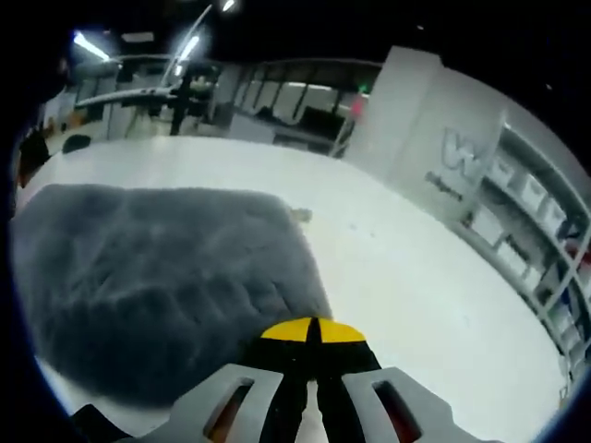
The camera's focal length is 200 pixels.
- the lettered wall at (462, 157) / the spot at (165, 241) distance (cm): 262
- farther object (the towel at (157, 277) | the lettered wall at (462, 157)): lettered wall
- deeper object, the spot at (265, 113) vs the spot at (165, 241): spot at (265, 113)
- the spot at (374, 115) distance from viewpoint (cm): 208
